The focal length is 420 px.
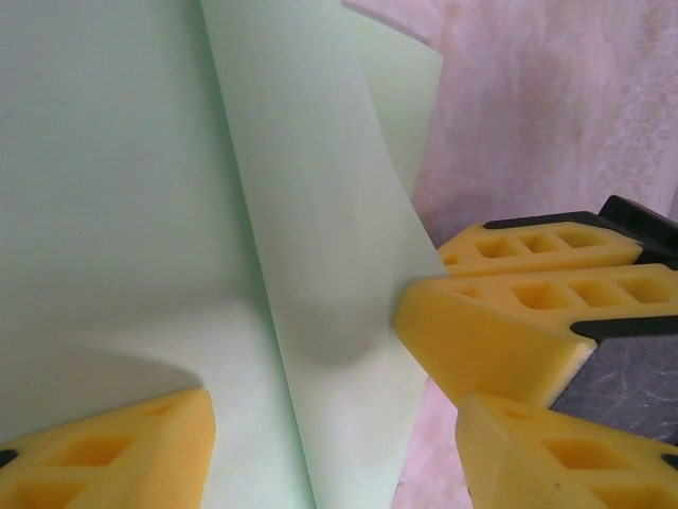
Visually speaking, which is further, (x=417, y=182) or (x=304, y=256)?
(x=417, y=182)

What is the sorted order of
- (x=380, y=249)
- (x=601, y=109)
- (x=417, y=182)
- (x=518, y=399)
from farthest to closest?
(x=601, y=109) → (x=417, y=182) → (x=380, y=249) → (x=518, y=399)

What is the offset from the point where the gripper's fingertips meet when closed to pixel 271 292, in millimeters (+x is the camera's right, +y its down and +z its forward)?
(-15, -26, 3)

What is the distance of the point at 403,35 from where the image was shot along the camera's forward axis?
0.106 metres

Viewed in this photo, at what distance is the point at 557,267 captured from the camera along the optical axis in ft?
0.321

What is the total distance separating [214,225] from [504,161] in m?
0.127

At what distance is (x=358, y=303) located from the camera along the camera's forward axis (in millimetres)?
102

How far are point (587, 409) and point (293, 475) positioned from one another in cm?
8.4

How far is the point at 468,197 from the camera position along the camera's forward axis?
0.152 metres

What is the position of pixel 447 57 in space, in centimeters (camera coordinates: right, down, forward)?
(3.4, -5.9, 12.3)

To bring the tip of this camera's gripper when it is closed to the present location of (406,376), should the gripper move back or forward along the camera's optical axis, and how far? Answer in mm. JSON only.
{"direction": "forward", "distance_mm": 33}

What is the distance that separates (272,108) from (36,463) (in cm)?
7.0

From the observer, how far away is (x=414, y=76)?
11.4cm

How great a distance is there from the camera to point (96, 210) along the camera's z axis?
0.068 meters

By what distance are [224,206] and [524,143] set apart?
0.141 m

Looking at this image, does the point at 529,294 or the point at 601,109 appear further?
the point at 601,109

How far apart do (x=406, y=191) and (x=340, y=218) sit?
0.039 metres

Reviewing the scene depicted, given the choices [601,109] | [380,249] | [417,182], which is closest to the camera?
[380,249]

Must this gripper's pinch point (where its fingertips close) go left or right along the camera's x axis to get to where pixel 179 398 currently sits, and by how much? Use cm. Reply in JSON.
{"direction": "left", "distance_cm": 3.2}

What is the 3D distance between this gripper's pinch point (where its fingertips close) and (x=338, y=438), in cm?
3.2

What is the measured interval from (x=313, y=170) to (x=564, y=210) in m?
0.193

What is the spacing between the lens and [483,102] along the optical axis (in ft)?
0.467

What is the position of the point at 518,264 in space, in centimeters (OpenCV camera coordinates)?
(4.4, 0.2, 9.8)

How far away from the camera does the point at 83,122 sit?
0.063 m

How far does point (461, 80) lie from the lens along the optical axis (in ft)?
0.428

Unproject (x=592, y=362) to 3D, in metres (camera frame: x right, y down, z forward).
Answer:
(0.044, 0.017, 0.069)

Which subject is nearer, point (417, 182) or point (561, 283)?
point (561, 283)
